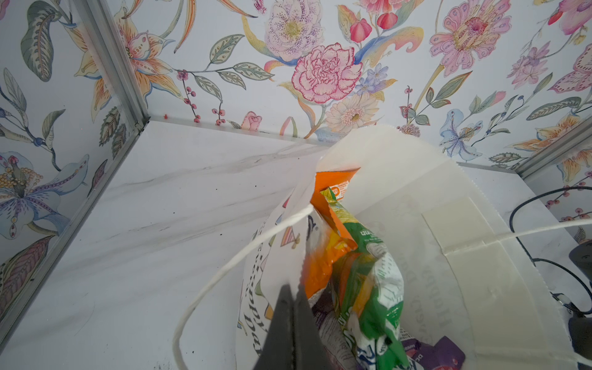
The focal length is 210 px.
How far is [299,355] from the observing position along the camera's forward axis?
61 mm

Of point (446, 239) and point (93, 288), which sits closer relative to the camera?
point (446, 239)

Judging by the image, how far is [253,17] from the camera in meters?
0.394

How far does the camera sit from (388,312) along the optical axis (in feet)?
0.384

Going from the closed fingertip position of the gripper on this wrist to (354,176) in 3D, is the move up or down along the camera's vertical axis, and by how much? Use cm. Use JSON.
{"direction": "up", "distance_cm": 5.4}

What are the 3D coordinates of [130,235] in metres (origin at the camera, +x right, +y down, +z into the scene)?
(-0.269, 0.085, 0.342)

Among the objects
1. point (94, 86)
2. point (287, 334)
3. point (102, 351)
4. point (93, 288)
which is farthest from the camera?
point (94, 86)

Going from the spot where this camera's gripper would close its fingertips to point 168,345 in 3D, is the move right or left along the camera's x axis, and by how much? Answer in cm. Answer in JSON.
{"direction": "left", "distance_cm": 16.3}

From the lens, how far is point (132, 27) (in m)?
0.398

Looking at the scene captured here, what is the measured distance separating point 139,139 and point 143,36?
0.642ft

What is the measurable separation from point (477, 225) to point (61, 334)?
1.563 ft

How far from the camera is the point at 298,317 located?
0.074m

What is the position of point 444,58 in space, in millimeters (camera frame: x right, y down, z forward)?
(339, -255, 464)

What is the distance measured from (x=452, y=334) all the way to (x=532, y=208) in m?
0.667

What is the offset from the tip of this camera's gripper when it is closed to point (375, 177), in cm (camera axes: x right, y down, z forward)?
(8.3, -5.4, 11.5)

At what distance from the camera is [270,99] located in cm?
51.3

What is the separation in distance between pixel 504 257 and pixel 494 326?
50 millimetres

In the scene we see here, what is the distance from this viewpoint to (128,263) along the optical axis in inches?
12.51

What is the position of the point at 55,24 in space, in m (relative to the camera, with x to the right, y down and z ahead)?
(-0.366, -0.224, 0.317)

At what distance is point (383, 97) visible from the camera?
0.524 metres

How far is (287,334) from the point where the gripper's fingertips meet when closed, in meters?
0.028

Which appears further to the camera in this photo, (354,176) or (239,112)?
(239,112)

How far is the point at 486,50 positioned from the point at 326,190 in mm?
552

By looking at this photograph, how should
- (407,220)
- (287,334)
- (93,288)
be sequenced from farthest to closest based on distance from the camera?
1. (93,288)
2. (407,220)
3. (287,334)

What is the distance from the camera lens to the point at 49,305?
0.273 m

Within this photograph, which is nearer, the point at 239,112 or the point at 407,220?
the point at 407,220

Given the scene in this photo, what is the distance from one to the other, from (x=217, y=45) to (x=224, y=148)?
200 mm
